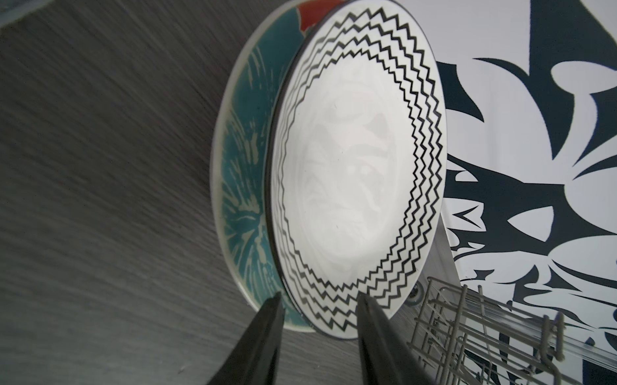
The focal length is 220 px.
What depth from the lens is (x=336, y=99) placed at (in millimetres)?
151

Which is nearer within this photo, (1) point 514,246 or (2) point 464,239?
(1) point 514,246

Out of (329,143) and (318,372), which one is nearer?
(329,143)

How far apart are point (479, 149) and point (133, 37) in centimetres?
42.2

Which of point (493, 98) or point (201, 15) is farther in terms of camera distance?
point (493, 98)

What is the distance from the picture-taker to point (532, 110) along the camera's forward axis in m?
0.264

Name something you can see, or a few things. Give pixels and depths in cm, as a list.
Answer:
- zigzag plate (353, 167): 18.0 cm

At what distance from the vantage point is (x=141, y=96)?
0.339 ft

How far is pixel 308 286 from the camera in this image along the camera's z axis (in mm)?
129

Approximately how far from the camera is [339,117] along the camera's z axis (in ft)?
0.519

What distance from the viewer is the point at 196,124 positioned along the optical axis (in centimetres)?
12.0

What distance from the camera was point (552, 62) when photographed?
8.76 inches

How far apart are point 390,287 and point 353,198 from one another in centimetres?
7.8

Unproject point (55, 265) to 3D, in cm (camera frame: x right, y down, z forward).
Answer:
(-9.9, 2.7, 9.1)

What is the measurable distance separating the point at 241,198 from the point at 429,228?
0.625ft

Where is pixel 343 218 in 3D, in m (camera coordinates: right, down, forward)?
(0.029, 0.020, 0.180)

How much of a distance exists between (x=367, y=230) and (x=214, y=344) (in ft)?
0.462

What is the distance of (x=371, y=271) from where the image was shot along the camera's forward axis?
0.191m
